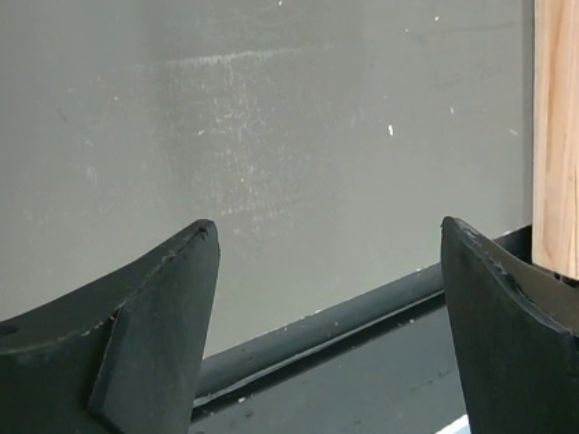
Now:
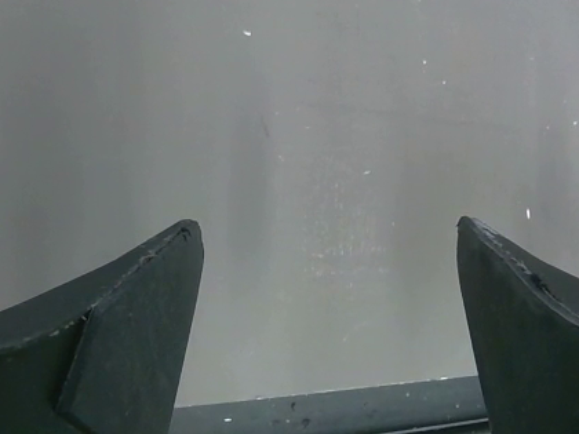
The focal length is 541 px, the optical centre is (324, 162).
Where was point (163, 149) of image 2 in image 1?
out of view
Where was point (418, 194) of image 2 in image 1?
[266, 141]
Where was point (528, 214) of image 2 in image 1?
[391, 130]
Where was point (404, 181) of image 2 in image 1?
[248, 130]
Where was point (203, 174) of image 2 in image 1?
out of view
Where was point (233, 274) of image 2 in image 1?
[64, 284]
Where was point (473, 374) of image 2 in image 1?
[347, 298]
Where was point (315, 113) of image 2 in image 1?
[122, 78]
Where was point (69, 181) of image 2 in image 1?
out of view
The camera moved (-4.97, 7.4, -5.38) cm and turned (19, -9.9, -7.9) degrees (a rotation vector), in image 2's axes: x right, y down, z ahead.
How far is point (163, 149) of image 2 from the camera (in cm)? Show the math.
Match in image 1: out of view, so can't triangulate
Depth ≈ 31.6 cm
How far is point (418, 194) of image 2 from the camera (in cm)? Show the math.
Match in image 1: (266, 141)
Lens distortion: small
Corrected for the turn = (266, 141) rotated by (-19, 9.9, 7.9) degrees = (351, 323)
Parallax in y = 323 - 194 = 129 px
Pixels from centre = 323 - 162 = 161 px
Depth = (focal length × move down - pixels from centre × move ahead) / parallax = (541 × 7.4 - 161 × (-5.38)) / 129 = (4003.4 - (-866.18)) / 129 = 4869.58 / 129 = 37.7 cm
